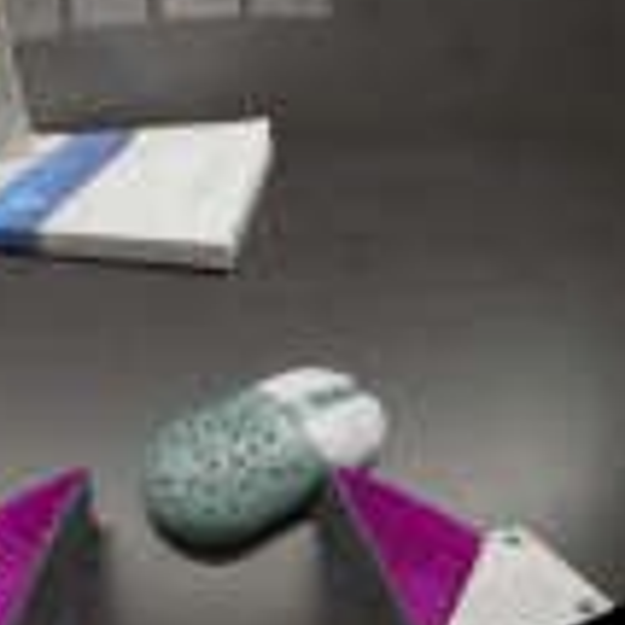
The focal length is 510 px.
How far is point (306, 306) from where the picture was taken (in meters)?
0.31

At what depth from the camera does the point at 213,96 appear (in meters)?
0.55

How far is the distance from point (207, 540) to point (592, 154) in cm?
73.7

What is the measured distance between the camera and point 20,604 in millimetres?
79

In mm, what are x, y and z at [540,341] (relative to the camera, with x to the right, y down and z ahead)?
(145, 20, 298)

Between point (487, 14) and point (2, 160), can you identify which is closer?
point (2, 160)

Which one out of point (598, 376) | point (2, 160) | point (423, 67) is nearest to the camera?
point (598, 376)

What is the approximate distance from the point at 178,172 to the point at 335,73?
0.27 m

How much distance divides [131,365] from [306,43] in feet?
1.47

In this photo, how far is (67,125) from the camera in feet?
1.75

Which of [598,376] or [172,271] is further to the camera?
[172,271]

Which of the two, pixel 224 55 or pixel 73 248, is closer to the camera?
pixel 73 248

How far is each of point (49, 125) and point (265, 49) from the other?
277 millimetres

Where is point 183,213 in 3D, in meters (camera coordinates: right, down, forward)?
(-0.091, -0.071, 0.354)

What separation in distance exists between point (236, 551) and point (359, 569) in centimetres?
7.2

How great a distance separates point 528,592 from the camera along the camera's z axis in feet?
0.27

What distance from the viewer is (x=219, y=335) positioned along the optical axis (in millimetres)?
283

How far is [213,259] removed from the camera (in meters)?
0.33

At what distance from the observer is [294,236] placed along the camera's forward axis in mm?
385

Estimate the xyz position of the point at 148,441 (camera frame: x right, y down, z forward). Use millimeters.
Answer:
(-71, 59, 216)

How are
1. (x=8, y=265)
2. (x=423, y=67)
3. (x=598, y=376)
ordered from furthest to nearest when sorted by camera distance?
(x=423, y=67) > (x=8, y=265) > (x=598, y=376)

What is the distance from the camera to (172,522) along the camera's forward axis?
16.7cm

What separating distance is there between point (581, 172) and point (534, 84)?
14.1cm
